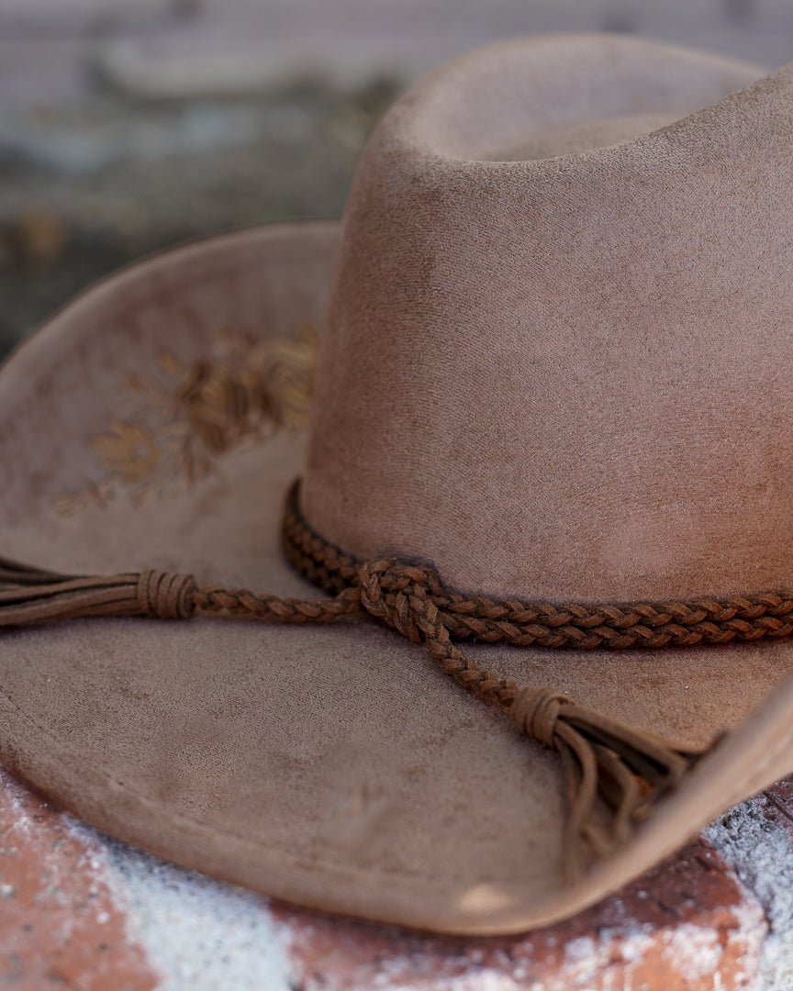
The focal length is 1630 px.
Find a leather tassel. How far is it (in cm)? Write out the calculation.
Pixel: (601, 772)
Opposite edges: (545, 689), (634, 824)
Apparent span = sqrt((634 - 545)^2 + (824 - 689)^2) = 162 px
Real span ≈ 3.5 cm
Depth = focal length * real span / apparent span = 1630 * 3.5 / 162 = 35.2 cm
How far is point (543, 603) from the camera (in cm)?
40.2
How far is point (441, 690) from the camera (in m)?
0.395
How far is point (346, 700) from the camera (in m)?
0.395
